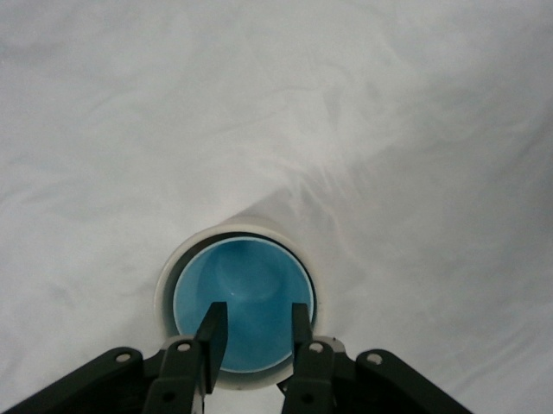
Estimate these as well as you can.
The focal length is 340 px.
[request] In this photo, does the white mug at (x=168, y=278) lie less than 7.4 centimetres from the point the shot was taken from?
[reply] no
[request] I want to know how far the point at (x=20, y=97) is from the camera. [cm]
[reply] 23.9 centimetres
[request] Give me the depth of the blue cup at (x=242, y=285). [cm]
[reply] 24.1 centimetres
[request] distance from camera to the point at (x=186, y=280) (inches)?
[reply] 7.4 inches
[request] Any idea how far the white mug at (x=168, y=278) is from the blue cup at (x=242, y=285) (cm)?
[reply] 7.8 centimetres
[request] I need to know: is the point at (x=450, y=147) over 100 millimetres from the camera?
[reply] yes
